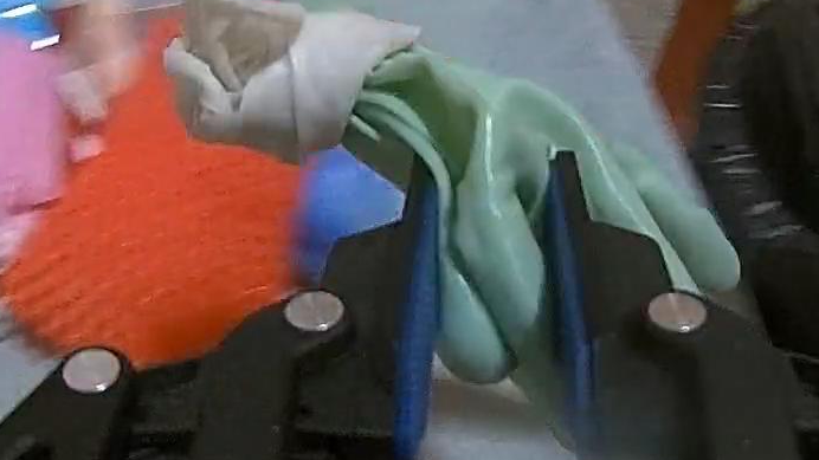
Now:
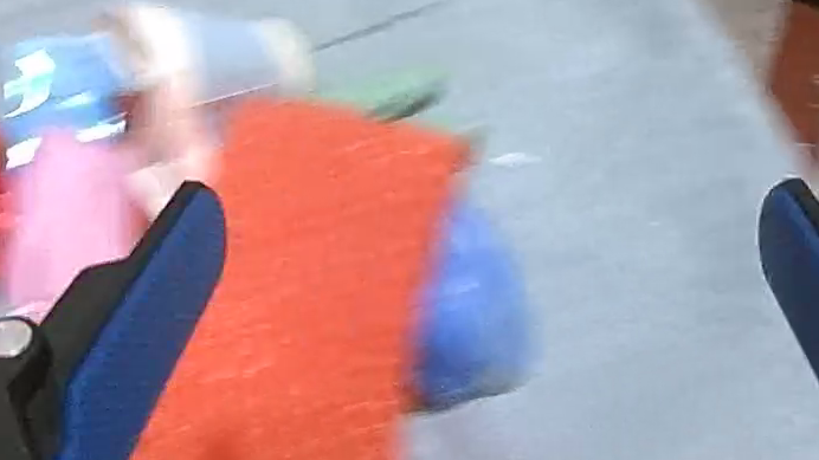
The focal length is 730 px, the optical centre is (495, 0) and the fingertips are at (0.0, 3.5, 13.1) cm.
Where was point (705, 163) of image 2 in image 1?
[565, 96]
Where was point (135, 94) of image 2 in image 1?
[69, 7]
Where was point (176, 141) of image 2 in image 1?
[104, 45]
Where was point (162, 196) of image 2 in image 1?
[87, 97]
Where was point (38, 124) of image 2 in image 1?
out of view
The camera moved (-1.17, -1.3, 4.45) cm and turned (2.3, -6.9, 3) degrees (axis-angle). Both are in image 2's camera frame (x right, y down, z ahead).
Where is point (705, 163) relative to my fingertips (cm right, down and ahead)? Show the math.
Match in image 1: (565, 96)
Lens distortion: too large to triangulate
Estimated depth ≈ 30.3 cm
Right of the camera ≈ 9.2 cm
Down from the camera ≈ 7.1 cm
Offset = (right, down, depth) - fingertips = (9.2, 7.1, 30.3) - (0.0, 3.5, 13.1) = (9.2, 3.6, 17.2) cm
Is that point where the fingertips would close? no
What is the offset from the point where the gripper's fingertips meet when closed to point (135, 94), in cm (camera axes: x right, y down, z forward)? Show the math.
Match in image 1: (69, 7)
Lens distortion: too large to triangulate
Estimated depth ≈ 22.9 cm
Right of the camera ≈ -12.5 cm
Down from the camera ≈ 3.2 cm
Offset = (right, down, depth) - fingertips = (-12.5, 3.2, 22.9) - (0.0, 3.5, 13.1) = (-12.5, -0.3, 9.8) cm
Is that point where the fingertips would close? no
